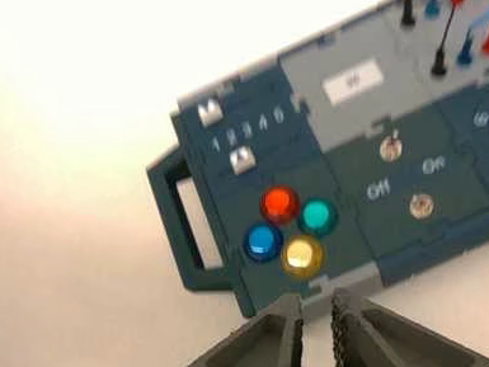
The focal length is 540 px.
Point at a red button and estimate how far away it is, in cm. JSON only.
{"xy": [280, 202], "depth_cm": 42.8}
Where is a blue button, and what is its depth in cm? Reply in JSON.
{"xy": [264, 236], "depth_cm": 42.2}
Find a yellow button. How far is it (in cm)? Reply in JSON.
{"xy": [302, 252], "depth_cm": 41.1}
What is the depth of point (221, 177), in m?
0.455
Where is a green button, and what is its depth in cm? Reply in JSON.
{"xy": [318, 220], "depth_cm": 41.7}
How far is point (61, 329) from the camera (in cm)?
53.7
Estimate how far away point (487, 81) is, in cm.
43.3
